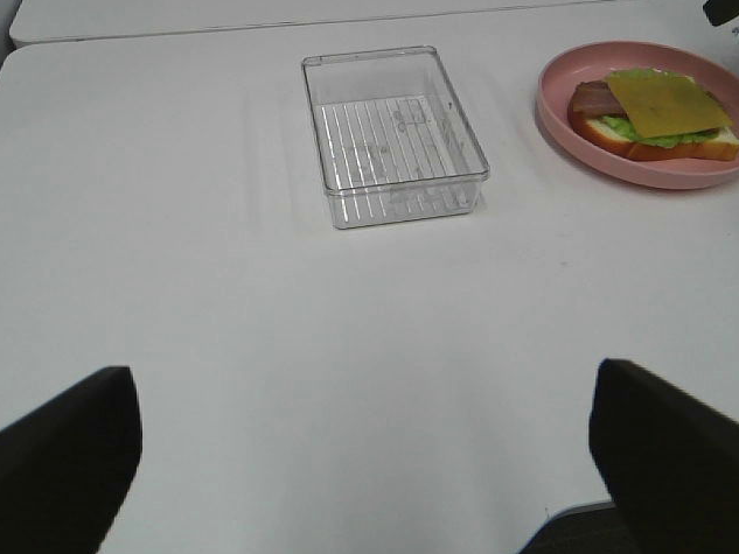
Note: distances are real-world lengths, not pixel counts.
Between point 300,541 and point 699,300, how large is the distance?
331 mm

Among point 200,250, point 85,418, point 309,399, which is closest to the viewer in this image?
point 85,418

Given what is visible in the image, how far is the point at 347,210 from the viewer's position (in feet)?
1.529

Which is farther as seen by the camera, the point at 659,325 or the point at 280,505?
the point at 659,325

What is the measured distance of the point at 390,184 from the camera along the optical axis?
443 mm

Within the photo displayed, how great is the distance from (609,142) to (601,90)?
0.063 metres

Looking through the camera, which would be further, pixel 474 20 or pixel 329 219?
pixel 474 20

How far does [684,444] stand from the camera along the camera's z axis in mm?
93

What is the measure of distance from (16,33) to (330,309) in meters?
0.539

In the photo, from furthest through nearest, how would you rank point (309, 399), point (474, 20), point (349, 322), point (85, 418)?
point (474, 20) > point (349, 322) > point (309, 399) > point (85, 418)

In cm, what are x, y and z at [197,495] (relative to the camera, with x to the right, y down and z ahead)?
(-10.1, 12.8, 34.6)

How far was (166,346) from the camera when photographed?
406 mm

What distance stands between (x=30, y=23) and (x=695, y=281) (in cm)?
74.9

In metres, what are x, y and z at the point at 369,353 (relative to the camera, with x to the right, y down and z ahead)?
(0.000, 0.054, 0.404)

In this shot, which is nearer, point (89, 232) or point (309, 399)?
point (309, 399)

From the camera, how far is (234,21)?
0.680 m

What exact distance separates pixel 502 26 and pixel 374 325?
1.487 feet

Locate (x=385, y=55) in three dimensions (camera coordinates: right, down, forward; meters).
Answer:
(0.016, -0.217, 0.556)

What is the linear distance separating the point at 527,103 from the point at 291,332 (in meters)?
0.354

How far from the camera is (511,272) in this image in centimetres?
45.2

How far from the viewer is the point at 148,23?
2.211 feet

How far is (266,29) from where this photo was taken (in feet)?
2.198

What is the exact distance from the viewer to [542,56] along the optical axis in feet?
2.105
